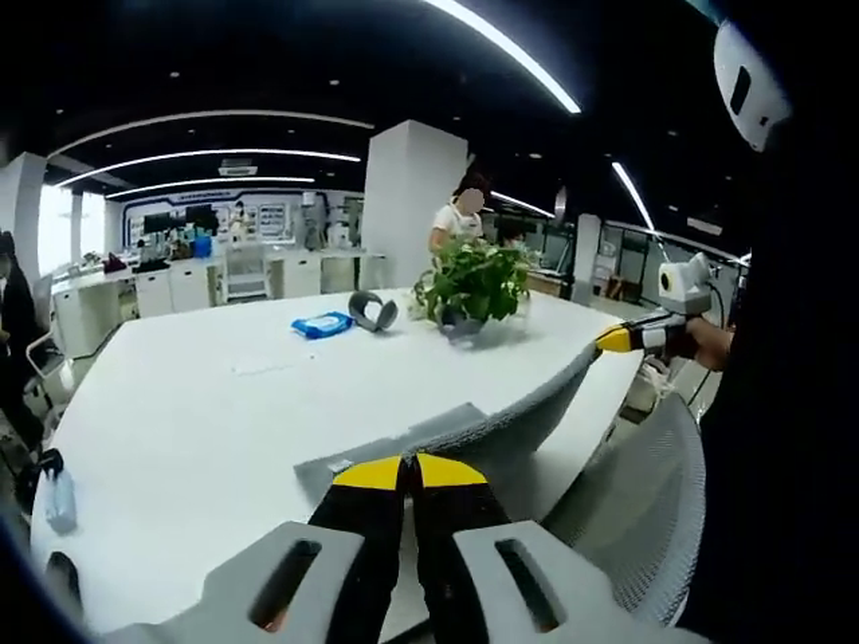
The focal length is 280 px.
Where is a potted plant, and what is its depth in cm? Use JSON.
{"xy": [473, 285], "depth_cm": 85.3}
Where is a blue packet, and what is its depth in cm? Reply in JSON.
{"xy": [322, 324], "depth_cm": 82.2}
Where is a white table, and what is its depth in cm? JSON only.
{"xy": [201, 416], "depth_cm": 37.9}
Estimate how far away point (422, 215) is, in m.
3.472
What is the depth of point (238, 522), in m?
0.223
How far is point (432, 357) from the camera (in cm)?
73.7
